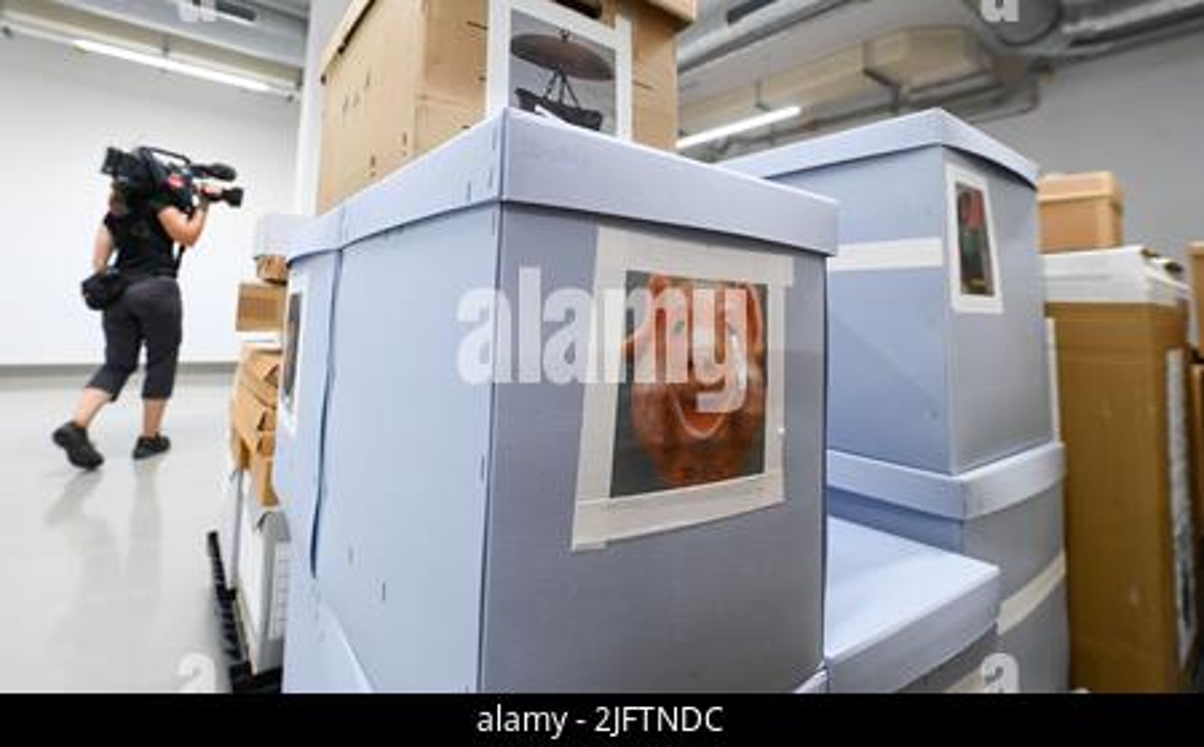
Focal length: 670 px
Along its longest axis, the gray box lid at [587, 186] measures 41 cm.
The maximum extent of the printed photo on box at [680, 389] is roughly 27 cm.
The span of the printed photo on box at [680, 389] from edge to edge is 18 cm.
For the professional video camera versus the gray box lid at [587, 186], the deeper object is the professional video camera.
